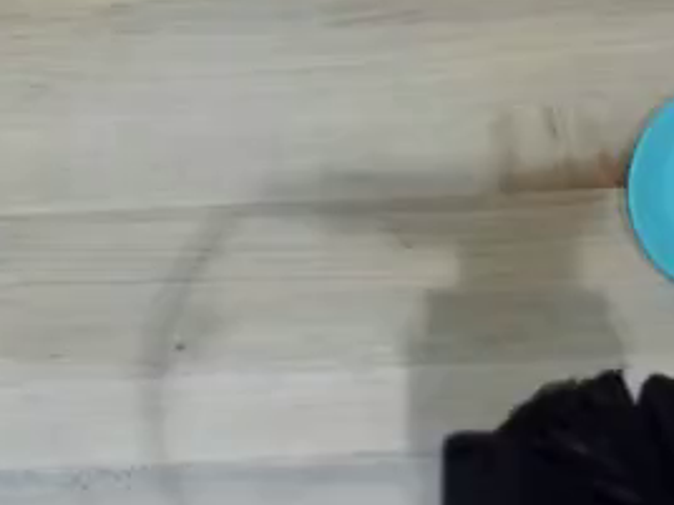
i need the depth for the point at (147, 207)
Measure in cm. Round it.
50
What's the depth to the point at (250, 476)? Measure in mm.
499
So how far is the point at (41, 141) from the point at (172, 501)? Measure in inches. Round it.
8
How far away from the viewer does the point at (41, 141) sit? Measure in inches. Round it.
20
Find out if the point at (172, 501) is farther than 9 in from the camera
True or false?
true
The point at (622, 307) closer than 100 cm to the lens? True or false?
true
